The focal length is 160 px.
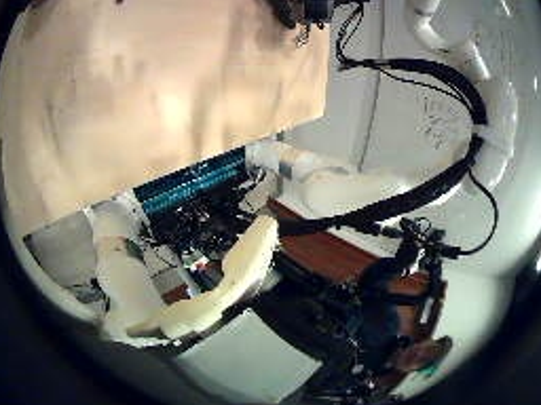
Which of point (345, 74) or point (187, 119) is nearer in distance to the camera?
point (187, 119)

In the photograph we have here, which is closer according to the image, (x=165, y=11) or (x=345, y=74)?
(x=165, y=11)

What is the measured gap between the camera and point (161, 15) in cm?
10.2

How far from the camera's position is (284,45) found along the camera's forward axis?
29.1 centimetres

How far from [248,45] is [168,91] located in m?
0.21

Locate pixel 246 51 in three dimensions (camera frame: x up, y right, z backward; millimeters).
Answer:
(323, -63, -244)

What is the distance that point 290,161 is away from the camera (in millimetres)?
405

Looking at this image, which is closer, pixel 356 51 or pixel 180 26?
pixel 180 26

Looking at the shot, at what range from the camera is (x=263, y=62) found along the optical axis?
0.29 m

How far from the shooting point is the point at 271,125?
43.9 centimetres

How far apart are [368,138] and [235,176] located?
973 mm

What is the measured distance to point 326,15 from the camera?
12.6cm

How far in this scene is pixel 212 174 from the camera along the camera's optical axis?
44.4cm

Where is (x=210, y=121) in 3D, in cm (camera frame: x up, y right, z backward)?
(16.3, -13.3, -30.0)

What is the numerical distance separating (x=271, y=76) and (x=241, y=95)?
0.372 feet

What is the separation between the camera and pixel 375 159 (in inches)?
39.33

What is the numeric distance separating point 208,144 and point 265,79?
226mm

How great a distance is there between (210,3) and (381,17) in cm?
106.5

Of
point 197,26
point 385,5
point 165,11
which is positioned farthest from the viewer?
point 385,5

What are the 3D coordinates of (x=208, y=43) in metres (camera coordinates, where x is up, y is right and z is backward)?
(0.281, -0.130, -0.186)

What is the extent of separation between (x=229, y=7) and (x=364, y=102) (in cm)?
101.5

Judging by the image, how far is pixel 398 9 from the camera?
0.25 m

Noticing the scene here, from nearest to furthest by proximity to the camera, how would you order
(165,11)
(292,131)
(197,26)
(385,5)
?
(165,11) → (197,26) → (385,5) → (292,131)
